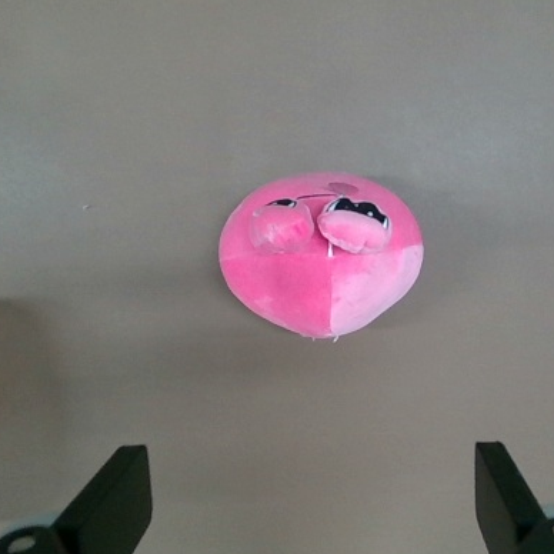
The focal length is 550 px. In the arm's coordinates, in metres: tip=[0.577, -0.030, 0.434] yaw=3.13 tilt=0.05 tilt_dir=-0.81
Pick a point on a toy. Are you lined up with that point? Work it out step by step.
Toy: at (321, 253)
Where the gripper would land: (345, 293)
Error right in the image ≈ -0.018 m
Error up in the image ≈ 0.036 m
Image right, in the arm's axes = (cos(yaw), sin(yaw)) = (cos(3.13), sin(3.13)) = (-1.000, 0.012)
Image up, in the arm's axes = (-sin(yaw), cos(yaw)) = (-0.012, -1.000)
Move = error right * image right + error up * image up = -0.018 * (-1.000, 0.012) + 0.036 * (-0.012, -1.000) = (0.018, -0.036) m
New position = tip + move = (0.577, -0.030) + (0.018, -0.036) = (0.595, -0.066) m
Length of the move = sqrt(0.018^2 + (-0.036)^2) = 0.040 m
Lined up (within 0.02 m)? 0.040 >= 0.02, so no
